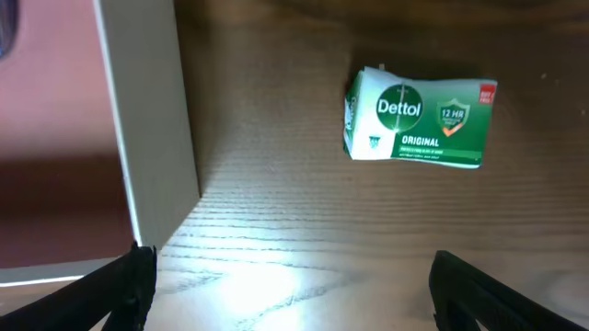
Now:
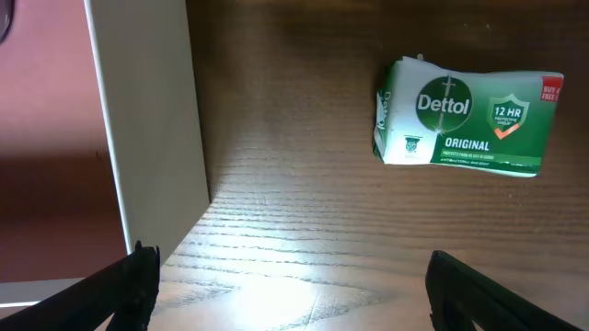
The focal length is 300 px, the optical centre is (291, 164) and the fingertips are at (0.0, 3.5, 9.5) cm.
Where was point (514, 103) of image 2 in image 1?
[457, 106]
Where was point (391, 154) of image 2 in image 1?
[357, 151]
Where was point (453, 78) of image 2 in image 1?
[406, 86]
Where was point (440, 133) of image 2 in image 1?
[398, 132]
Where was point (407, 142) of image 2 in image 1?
[370, 140]
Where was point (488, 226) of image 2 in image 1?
[442, 212]
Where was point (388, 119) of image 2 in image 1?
[354, 120]
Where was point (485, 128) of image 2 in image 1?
[435, 127]
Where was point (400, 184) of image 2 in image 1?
[367, 177]
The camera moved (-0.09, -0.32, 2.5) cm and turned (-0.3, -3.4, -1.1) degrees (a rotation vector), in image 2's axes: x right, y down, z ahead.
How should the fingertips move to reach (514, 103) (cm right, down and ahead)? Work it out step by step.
Match in image 1: (457, 106)
Lens distortion: small
Corrected for the turn = (457, 106) rotated by (0.3, 3.4, 1.1) degrees = (482, 106)
Parallax in x = 482 - 514 = -32 px
Pixels from centre = 482 - 291 = 191 px
Depth = (focal length × move right - pixels from centre × move ahead) / parallax = (300 × (-0.09) - 191 × 2.5) / (-32) = (-27 - 477.5) / (-32) = -504.5 / (-32) = 15.8 cm
Right of the camera ≈ 11.9 cm
Down from the camera ≈ -3.2 cm
From the fingertips = (right, down, depth) - fingertips = (11.9, -3.2, 15.8) - (0.0, 3.5, 9.5) = (11.9, -6.7, 6.3) cm
Is that point where the fingertips would close? no
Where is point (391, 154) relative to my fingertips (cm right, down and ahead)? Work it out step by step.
Match in image 1: (357, 151)
Lens distortion: small
Corrected for the turn = (357, 151) rotated by (0.3, 3.4, 1.1) degrees = (376, 151)
Parallax in x = 376 - 391 = -15 px
Pixels from centre = 376 - 291 = 85 px
Depth = (focal length × move right - pixels from centre × move ahead) / parallax = (300 × (-0.09) - 85 × 2.5) / (-15) = (-27 - 212.5) / (-15) = -239.5 / (-15) = 16.0 cm
Right of the camera = (x - centre x) × depth / focal length = (391 - 291) × 16.0 / 300 = 5.3 cm
Down from the camera = (y - centre y) × depth / focal length = (154 - 164) × 16.0 / 300 = -0.5 cm
From the fingertips = (right, down, depth) - fingertips = (5.3, -0.5, 16.0) - (0.0, 3.5, 9.5) = (5.3, -4.0, 6.5) cm
Is that point where the fingertips would close? no
